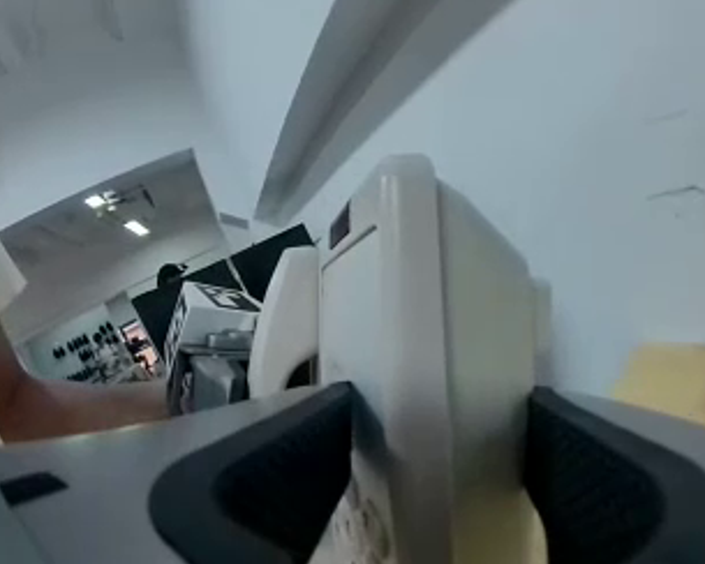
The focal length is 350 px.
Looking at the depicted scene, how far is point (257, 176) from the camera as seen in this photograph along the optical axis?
1.746 metres

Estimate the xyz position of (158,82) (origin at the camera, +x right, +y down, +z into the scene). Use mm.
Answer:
(-1705, -1565, 2577)

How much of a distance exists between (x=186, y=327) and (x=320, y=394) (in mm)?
209

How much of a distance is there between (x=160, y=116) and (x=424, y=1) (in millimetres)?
2802

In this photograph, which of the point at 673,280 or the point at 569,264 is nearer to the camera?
the point at 673,280

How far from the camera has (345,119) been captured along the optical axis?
1.003m

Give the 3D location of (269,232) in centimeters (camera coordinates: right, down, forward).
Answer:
(-67.8, -38.9, 286.3)

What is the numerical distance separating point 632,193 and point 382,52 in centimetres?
62.0

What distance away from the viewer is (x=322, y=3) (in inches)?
20.39

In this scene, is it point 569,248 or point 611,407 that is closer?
point 611,407

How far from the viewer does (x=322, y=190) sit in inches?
59.29

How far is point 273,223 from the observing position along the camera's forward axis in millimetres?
2739

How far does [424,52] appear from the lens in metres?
0.582

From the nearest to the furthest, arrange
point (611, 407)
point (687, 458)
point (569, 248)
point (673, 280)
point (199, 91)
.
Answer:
1. point (687, 458)
2. point (611, 407)
3. point (673, 280)
4. point (569, 248)
5. point (199, 91)

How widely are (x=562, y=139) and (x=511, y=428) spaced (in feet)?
1.651

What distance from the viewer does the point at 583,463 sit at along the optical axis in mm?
62

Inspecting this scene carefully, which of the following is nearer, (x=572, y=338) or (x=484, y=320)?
(x=484, y=320)

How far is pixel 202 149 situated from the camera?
2682 millimetres

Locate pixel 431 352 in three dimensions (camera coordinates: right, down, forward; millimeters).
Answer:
(17, 16, 78)

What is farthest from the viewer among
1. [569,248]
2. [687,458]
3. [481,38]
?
[569,248]

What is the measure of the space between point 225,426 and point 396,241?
56 mm

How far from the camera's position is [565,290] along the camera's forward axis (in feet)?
1.893

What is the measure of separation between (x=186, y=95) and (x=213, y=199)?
0.926 meters
